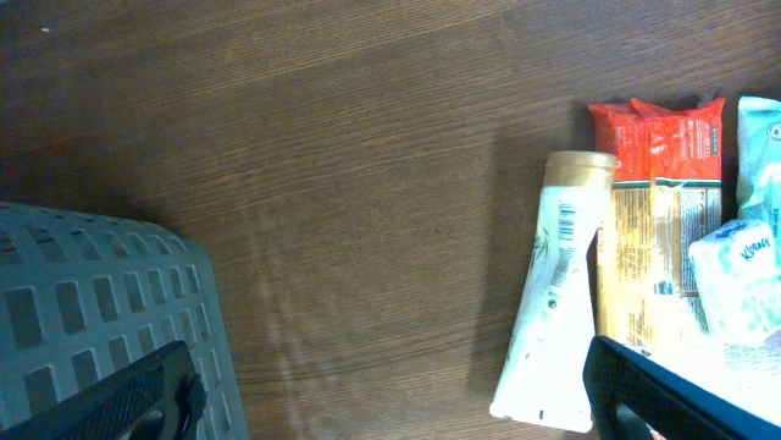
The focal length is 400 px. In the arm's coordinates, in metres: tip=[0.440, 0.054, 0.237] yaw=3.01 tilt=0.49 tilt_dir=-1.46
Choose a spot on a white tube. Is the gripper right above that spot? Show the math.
White tube: pixel (541, 397)
Going straight down, the gripper lands at: (427, 267)
Offset right in the image: about 0.091 m
Offset up in the image: about -0.099 m
Image right, in the arm's axes = (cos(yaw), sin(yaw)) = (cos(3.01), sin(3.01)) = (-0.991, 0.131)
Image up, in the arm's axes = (-sin(yaw), cos(yaw)) = (-0.131, -0.991)
Move = offset right * image right + offset up * image up = 0.091 * (-0.991, 0.131) + (-0.099) * (-0.131, -0.991) = (-0.077, 0.110) m
New position = tip + move = (0.440, 0.054) + (-0.077, 0.110) = (0.363, 0.164) m
Distance to move = sqrt((-0.077)^2 + 0.110^2) = 0.134 m
Lined up (within 0.02 m)? 0.134 >= 0.02, so no
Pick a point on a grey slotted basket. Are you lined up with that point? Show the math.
Grey slotted basket: pixel (110, 291)
Going straight down, the gripper lands at: (427, 267)
Offset right in the image: about -0.171 m
Offset up in the image: about -0.005 m
Image right, in the arm's axes = (cos(yaw), sin(yaw)) = (cos(3.01), sin(3.01)) = (-0.991, 0.131)
Image up, in the arm's axes = (-sin(yaw), cos(yaw)) = (-0.131, -0.991)
Move = offset right * image right + offset up * image up = -0.171 * (-0.991, 0.131) + (-0.005) * (-0.131, -0.991) = (0.170, -0.017) m
New position = tip + move = (0.440, 0.054) + (0.170, -0.017) = (0.610, 0.037) m
Distance to move = sqrt(0.170^2 + (-0.017)^2) = 0.171 m
Lined up (within 0.02 m)? 0.171 >= 0.02, so no
